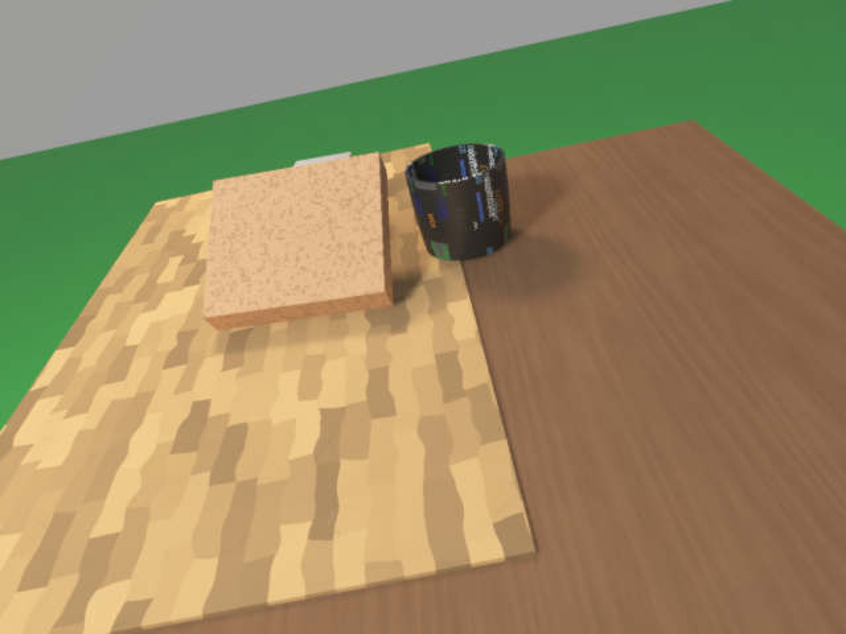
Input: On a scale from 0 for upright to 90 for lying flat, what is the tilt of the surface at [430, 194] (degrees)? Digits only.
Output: 1
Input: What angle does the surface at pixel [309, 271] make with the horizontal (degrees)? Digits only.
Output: 33
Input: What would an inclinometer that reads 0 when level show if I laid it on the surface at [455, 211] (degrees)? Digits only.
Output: 88
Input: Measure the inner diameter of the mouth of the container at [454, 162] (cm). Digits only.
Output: 8
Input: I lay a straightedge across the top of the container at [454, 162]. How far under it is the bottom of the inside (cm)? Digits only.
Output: 8
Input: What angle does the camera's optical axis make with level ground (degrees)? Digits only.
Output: 32
